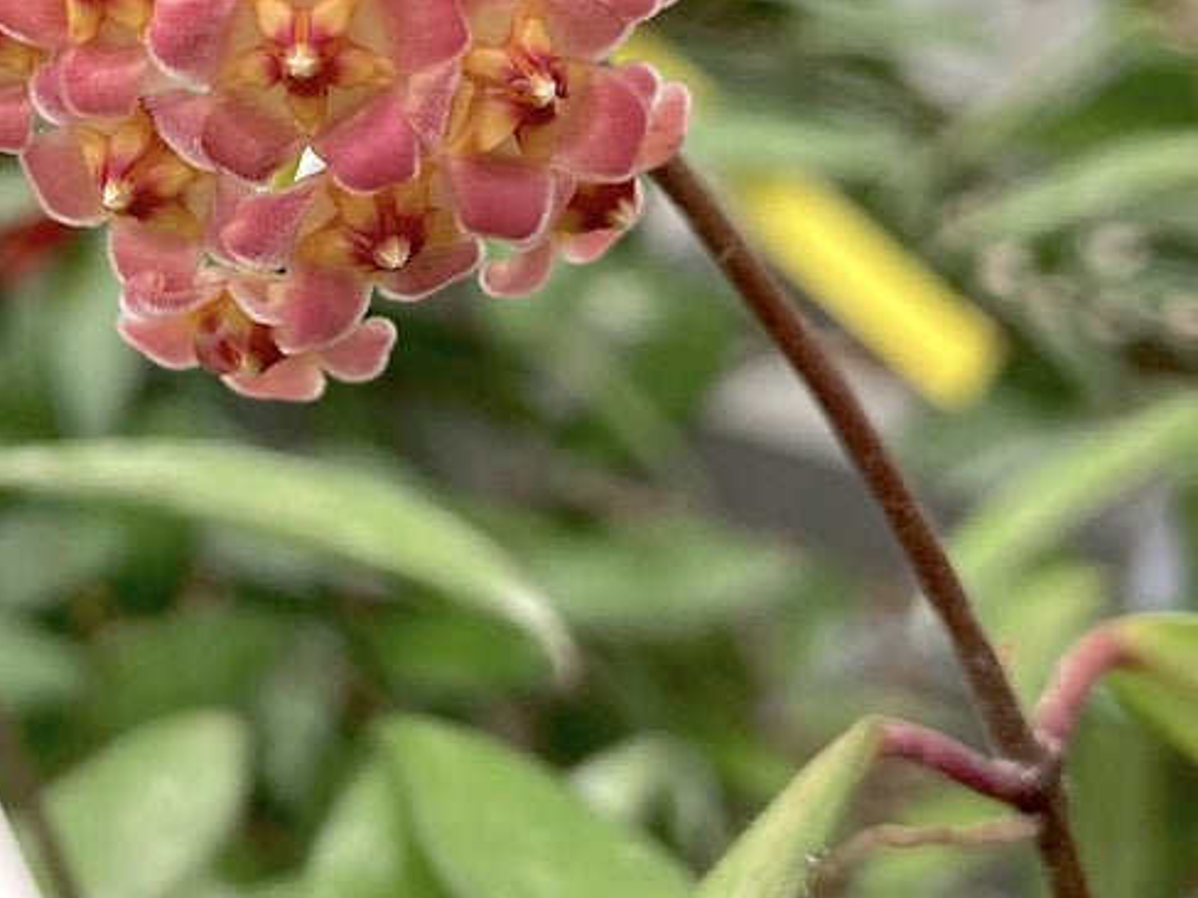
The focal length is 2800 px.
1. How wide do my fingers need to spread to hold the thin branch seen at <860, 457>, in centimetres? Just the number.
0.3
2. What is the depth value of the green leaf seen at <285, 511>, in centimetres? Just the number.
25.2
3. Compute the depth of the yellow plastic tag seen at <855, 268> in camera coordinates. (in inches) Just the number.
12.1
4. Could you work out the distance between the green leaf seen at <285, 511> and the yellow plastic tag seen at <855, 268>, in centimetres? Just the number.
8.6
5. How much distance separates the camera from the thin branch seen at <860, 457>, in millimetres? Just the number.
192
